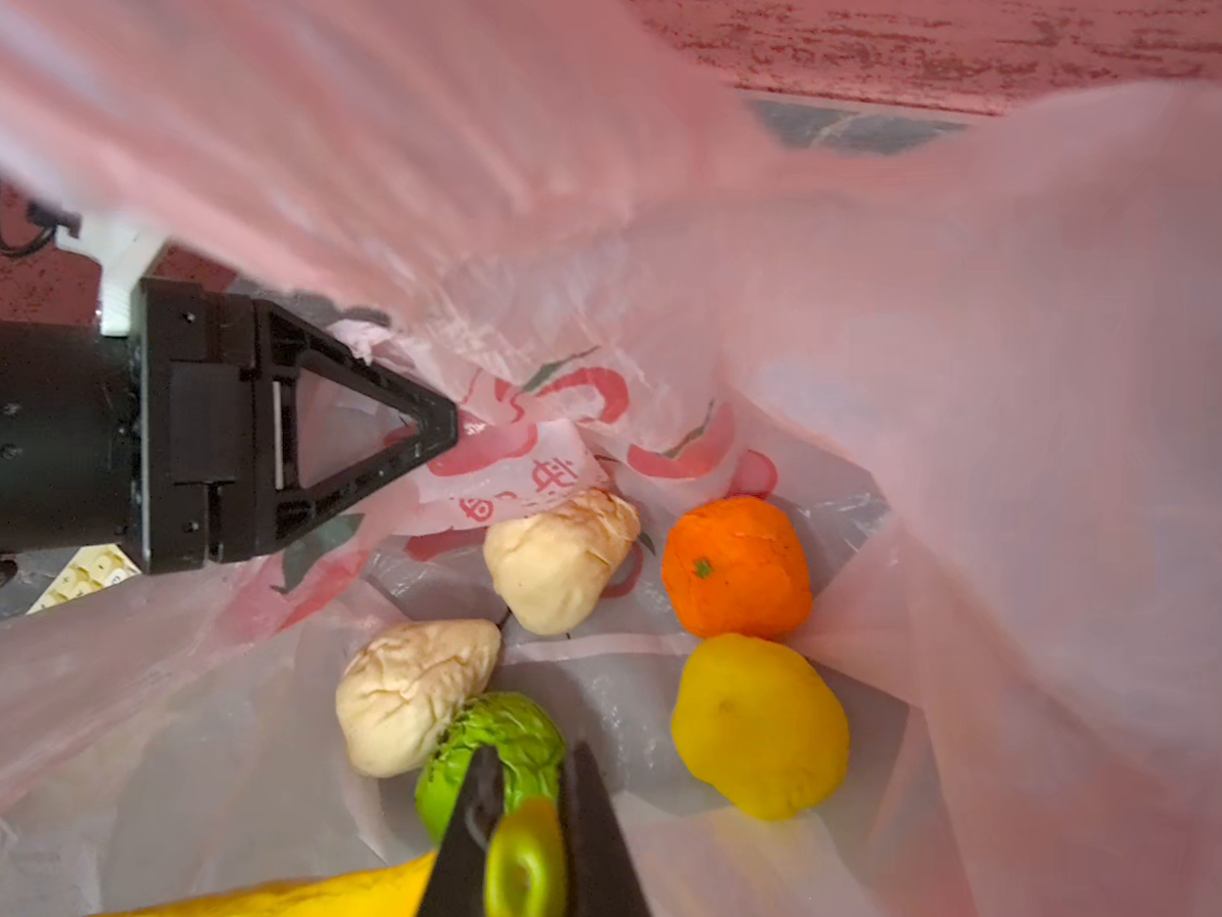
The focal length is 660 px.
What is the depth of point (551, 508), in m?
0.316
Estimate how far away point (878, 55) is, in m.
0.478
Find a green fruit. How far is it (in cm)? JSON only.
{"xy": [527, 879], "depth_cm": 6.9}
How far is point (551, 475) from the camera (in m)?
0.286
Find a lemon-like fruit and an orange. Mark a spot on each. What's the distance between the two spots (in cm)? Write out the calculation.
Lemon-like fruit: at (761, 725), depth ~ 26.6 cm
Orange: at (736, 573), depth ~ 30.4 cm
Offset in the image plane ~ 4.9 cm
Depth offset = 30.4 - 26.6 = 3.8 cm
Total distance = sqrt(offset in the image plane**2 + depth offset**2) = sqrt(4.9**2 + 3.8**2) = 6.2 cm
